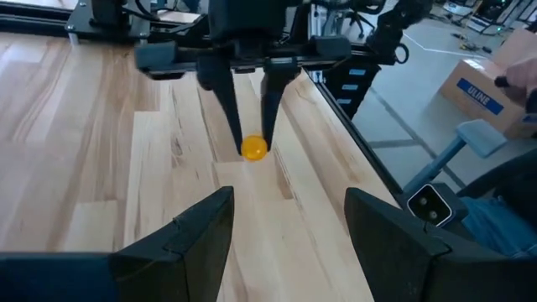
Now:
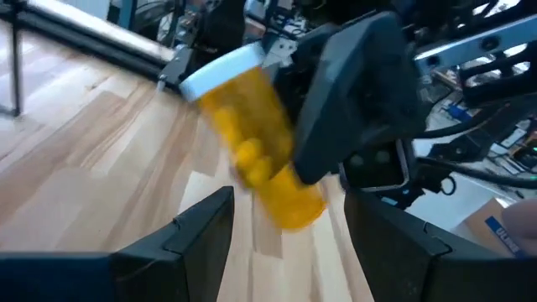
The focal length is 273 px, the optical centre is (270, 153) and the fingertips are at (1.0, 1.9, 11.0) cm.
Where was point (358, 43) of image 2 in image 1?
out of view
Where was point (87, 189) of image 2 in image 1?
[28, 160]
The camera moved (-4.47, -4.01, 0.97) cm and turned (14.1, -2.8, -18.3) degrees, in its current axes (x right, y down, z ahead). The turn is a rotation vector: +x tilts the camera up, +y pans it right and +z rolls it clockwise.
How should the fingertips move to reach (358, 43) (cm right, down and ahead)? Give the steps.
Same point in image 1: out of view, so can't triangulate
Depth by eye ≈ 10.9 cm
Right of the camera = (x - centre x) · depth / focal length = (358 - 270) · 10.9 / 273 = 3.5 cm
Down from the camera = (y - centre y) · depth / focal length = (43 - 153) · 10.9 / 273 = -4.4 cm
Offset = (right, down, depth) - fingertips = (3.5, -4.4, 10.9) - (1.0, 1.9, 11.0) = (2.5, -6.3, -0.1) cm
Would the fingertips close on that exact spot? no
